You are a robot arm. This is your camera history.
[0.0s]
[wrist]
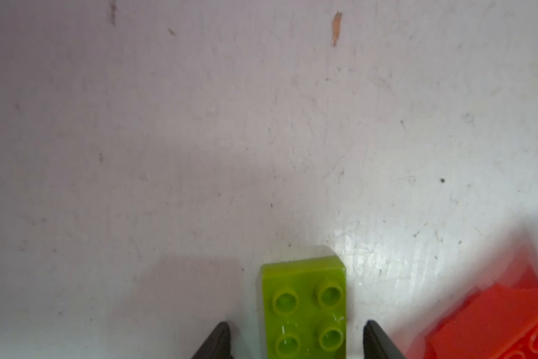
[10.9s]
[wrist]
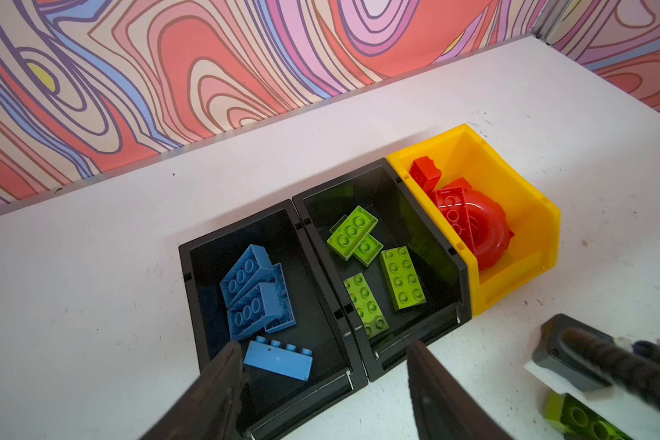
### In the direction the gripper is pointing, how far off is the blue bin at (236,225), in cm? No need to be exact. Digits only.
16

